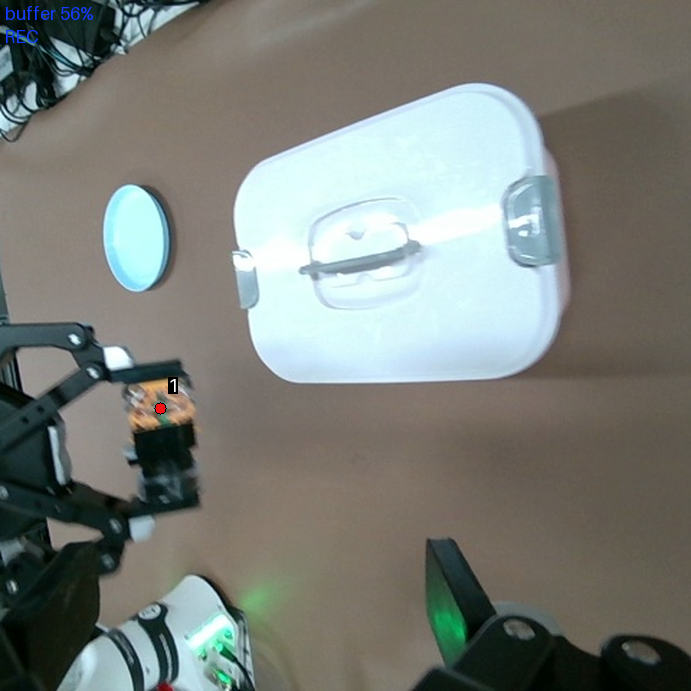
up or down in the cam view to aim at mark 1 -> up
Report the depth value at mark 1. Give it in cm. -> 28.3 cm
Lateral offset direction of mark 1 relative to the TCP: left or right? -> left
